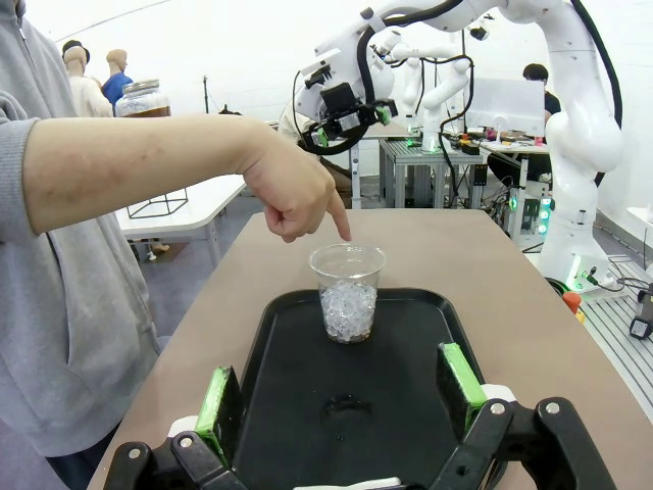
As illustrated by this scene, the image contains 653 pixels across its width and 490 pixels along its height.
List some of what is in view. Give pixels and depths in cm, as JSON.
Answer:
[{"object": "tray", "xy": [418, 348], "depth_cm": 44.2}, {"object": "cup", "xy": [347, 291], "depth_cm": 40.8}, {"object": "jar", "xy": [144, 99], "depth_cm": 83.4}]

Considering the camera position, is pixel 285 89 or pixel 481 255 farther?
pixel 285 89

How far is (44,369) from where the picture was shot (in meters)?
0.335

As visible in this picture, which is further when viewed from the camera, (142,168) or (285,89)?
(285,89)

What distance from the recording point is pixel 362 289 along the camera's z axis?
0.411m

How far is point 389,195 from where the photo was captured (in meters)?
2.651

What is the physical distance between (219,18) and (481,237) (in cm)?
380.0

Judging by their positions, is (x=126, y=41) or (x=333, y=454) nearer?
(x=333, y=454)

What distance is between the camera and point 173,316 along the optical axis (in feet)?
6.845

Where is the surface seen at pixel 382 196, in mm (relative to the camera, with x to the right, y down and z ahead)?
(442, -448, 2980)

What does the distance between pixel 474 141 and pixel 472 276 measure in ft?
7.023

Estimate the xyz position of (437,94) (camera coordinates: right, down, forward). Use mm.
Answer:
(685, -984, 2112)

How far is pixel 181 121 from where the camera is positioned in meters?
0.282

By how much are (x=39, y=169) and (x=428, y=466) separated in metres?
0.412

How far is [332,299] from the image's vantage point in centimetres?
42.2

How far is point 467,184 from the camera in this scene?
2.469 meters

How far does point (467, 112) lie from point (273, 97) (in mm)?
2159

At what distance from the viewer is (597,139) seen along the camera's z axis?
1.813ft
